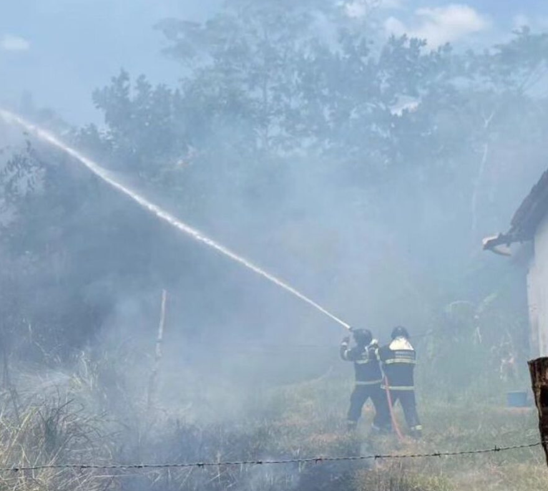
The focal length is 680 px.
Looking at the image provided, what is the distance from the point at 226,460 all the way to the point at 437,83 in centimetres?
1907

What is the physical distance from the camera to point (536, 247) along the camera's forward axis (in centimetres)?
1188

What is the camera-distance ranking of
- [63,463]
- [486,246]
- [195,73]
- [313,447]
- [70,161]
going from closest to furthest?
1. [63,463]
2. [313,447]
3. [486,246]
4. [70,161]
5. [195,73]

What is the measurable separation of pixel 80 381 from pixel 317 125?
1479 cm

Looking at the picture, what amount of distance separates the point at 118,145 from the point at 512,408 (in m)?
11.3

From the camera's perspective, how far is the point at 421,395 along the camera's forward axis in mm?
13097

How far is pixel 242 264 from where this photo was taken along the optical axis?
16113mm

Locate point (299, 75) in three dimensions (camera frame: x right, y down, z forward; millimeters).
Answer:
(838, -5518, 22132)

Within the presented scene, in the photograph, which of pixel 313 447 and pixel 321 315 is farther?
pixel 321 315

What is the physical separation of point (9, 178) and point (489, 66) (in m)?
17.1

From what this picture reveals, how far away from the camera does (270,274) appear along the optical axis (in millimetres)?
17379

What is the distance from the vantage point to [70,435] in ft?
20.6

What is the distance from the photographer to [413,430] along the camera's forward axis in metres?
9.21

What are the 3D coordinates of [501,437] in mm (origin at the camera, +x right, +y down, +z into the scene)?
(2871, 2419, 8544)

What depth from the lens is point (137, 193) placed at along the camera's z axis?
1646 centimetres

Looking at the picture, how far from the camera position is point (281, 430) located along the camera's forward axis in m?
9.13

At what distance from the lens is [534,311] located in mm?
12180

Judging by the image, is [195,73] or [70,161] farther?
[195,73]

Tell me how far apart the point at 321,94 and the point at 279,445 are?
15993 mm

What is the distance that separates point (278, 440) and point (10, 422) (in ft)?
11.0

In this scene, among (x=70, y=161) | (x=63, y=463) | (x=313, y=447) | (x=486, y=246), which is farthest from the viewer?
(x=70, y=161)

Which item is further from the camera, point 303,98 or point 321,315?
point 303,98

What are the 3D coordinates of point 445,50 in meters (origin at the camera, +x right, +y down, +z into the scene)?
(5.98, -6.79, 23.81)
